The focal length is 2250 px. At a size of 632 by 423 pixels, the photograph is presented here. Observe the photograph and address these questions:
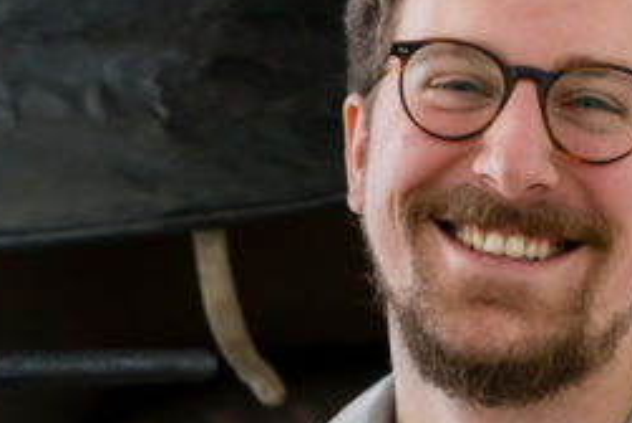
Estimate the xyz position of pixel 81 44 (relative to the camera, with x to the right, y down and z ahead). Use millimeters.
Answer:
(-217, -155, 2074)

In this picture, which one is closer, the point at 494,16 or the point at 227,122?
the point at 494,16

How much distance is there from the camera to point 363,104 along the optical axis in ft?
5.30

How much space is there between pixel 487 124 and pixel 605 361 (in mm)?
177

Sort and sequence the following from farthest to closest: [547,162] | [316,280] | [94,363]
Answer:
1. [316,280]
2. [94,363]
3. [547,162]

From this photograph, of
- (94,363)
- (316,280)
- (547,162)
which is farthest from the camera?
(316,280)

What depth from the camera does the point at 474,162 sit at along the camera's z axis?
1463 mm

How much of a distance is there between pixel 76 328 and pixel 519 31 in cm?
114

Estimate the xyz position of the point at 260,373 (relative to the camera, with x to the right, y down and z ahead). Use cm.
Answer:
(-6, 16, 228)

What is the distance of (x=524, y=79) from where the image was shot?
4.77 ft

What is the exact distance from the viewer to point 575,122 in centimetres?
146

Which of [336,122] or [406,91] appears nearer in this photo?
[406,91]

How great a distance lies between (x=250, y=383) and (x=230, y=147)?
37 centimetres

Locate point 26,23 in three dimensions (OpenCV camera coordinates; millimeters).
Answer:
(-271, -175, 2095)

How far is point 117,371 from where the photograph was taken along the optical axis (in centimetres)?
183

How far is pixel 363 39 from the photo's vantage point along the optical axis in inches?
64.5

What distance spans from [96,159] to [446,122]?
650 mm

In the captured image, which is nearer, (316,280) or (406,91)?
(406,91)

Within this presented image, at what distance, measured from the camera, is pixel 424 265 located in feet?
4.87

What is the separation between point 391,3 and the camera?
62.4 inches

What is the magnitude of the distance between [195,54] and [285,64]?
9 centimetres

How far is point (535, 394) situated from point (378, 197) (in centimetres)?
17

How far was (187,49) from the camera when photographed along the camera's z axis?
2.03m
